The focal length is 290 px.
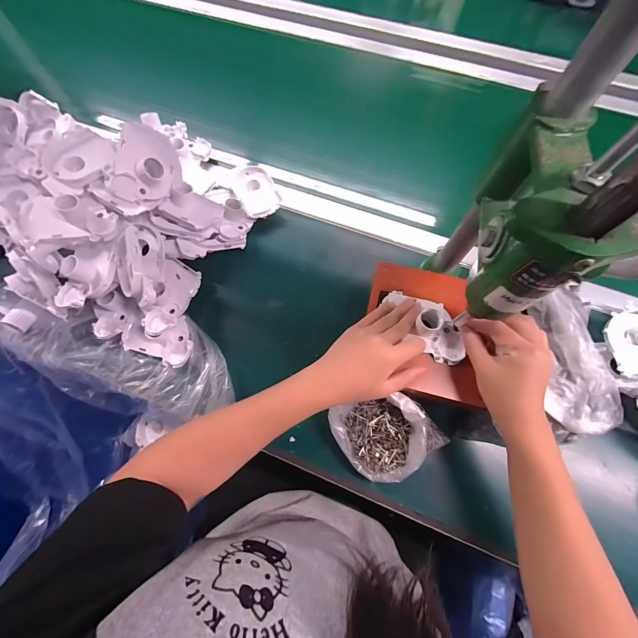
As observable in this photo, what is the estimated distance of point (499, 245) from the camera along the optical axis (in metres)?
0.205

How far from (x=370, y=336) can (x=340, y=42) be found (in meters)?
0.837

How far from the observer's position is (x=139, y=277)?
0.347 metres

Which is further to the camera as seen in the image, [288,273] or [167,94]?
[167,94]

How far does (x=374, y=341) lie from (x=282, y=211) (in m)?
0.289

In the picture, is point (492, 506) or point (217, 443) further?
point (492, 506)

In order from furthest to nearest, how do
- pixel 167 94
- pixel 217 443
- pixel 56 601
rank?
1. pixel 167 94
2. pixel 217 443
3. pixel 56 601

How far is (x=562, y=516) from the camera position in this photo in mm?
261

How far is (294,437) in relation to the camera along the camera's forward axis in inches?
14.70

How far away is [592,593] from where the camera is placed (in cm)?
24.4

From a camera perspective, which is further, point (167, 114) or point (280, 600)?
point (167, 114)

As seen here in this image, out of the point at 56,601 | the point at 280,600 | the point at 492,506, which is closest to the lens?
the point at 56,601

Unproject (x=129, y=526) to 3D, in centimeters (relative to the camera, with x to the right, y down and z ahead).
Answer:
(-14.5, 15.9, 22.5)

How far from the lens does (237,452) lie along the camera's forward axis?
0.305 m

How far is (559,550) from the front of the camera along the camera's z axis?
0.857 ft

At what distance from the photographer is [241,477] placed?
46.3cm

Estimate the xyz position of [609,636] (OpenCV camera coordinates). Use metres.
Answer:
(0.230, 0.251, 0.233)

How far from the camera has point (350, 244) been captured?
18.16 inches

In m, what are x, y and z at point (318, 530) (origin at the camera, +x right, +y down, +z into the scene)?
(0.000, 0.258, 0.361)

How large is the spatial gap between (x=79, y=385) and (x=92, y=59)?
0.946 m

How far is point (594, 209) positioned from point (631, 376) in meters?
0.353

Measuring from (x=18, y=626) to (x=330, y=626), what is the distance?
0.209 m

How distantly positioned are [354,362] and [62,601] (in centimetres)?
25.9
